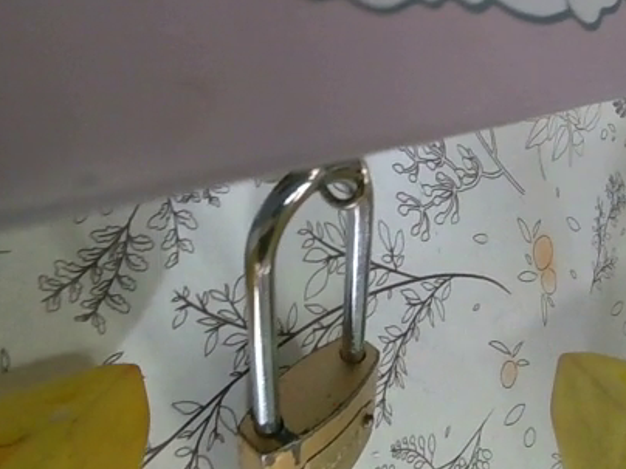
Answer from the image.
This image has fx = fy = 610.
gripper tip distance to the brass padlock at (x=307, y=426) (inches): 0.5
